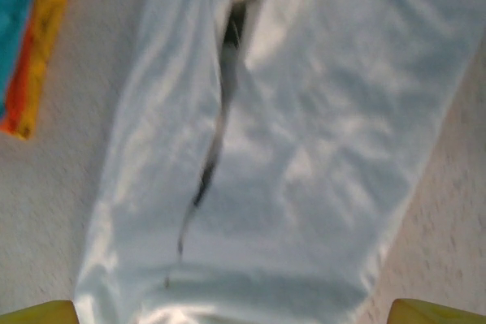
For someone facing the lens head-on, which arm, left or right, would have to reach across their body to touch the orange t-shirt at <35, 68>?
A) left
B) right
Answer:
A
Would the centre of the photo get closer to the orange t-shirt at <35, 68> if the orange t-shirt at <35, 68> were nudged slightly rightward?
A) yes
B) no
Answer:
A
